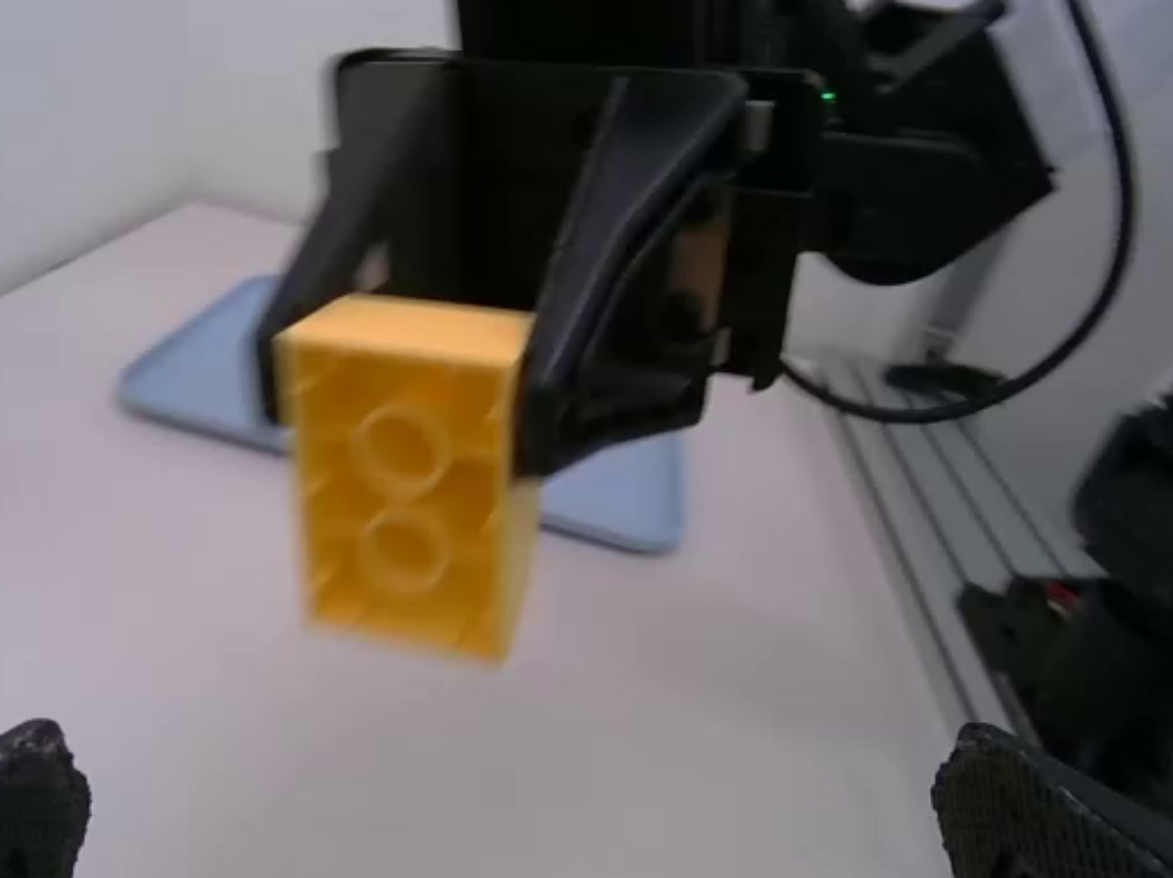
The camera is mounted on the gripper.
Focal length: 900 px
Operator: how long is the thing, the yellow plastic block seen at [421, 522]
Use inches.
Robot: Roughly 1.9 inches.
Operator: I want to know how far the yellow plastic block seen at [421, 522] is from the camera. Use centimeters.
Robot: Depth: 11.5 centimeters.
